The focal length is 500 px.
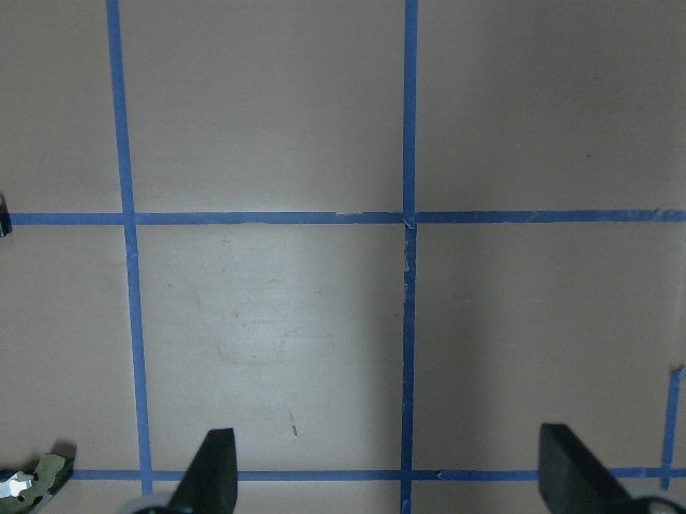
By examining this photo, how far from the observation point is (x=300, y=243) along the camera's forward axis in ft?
1.41

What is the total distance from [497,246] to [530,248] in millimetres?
28

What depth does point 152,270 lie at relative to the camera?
0.43 meters

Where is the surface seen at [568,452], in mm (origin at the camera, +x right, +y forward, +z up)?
(57, 127, -49)

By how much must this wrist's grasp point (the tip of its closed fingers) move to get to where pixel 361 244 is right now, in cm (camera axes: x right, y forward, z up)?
(0.1, 26.9, 7.0)

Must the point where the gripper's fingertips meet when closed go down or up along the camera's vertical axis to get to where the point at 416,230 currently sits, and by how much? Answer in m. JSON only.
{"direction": "up", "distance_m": 0.082}

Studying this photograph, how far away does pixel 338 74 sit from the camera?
407mm

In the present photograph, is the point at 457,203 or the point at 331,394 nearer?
the point at 457,203

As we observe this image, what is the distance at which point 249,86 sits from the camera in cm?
40.9

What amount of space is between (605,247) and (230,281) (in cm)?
32.5

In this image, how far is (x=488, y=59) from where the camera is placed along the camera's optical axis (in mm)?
404

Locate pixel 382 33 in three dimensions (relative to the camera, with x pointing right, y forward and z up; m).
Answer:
(0.029, 0.402, 0.182)

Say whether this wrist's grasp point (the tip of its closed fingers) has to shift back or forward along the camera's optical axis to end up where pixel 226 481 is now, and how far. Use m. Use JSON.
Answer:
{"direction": "back", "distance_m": 0.026}

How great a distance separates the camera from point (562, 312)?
437 mm

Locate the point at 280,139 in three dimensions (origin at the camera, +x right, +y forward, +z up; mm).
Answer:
(-55, 415, 100)

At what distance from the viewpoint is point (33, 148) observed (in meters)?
0.42

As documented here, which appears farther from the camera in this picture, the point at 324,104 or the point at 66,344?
the point at 66,344

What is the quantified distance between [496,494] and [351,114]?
371 mm

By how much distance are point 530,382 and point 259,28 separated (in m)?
0.38

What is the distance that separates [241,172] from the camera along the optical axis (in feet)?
1.38

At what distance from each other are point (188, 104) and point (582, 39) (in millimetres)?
326

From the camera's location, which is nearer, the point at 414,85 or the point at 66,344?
the point at 414,85

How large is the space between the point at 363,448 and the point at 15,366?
1.065 feet

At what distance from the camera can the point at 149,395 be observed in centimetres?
45.1

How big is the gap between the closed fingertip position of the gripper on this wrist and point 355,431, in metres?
0.31
